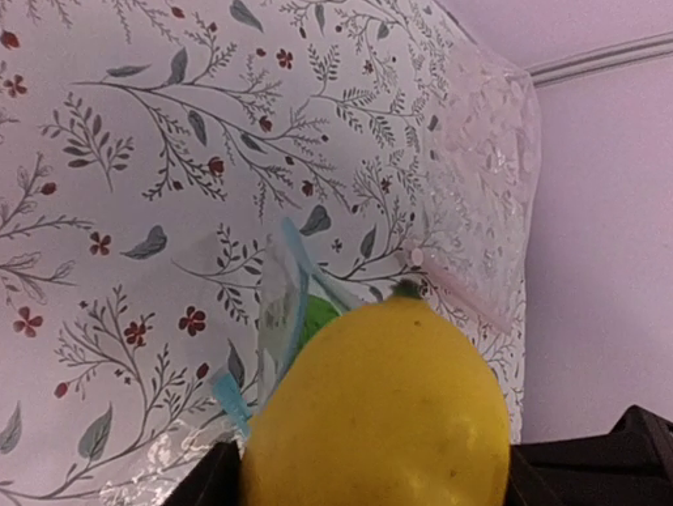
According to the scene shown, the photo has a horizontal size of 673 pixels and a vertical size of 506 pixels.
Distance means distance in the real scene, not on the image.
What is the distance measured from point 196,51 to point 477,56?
1.349 feet

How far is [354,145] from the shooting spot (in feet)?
1.189

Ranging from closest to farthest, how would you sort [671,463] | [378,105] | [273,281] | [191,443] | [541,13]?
[671,463] → [191,443] → [273,281] → [378,105] → [541,13]

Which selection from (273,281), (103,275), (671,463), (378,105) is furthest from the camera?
(378,105)

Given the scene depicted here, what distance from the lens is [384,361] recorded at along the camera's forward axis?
68mm

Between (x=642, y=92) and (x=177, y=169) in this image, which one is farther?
(x=642, y=92)

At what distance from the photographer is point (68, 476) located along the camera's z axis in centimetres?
17.5

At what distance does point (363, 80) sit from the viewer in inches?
15.01

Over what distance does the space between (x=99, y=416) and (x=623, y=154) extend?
0.758m

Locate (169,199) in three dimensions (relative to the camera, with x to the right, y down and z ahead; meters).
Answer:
(-0.094, -0.029, 0.237)

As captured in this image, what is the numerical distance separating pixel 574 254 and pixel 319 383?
0.699m

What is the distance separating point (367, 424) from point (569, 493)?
0.075 meters

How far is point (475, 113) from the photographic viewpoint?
1.601 ft

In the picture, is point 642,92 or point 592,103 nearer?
point 642,92

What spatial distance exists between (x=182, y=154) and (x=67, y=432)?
16.4cm

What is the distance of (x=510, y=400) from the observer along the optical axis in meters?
0.570

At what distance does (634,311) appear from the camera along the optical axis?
570 mm

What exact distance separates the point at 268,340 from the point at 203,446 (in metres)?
0.080

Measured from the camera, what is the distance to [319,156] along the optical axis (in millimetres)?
330

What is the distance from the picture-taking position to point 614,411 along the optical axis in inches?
22.18

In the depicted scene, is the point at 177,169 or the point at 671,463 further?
the point at 177,169

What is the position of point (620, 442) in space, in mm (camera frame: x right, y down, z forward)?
(88, 60, 111)

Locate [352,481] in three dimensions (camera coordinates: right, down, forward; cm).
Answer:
(0.2, 3.2, 5.7)
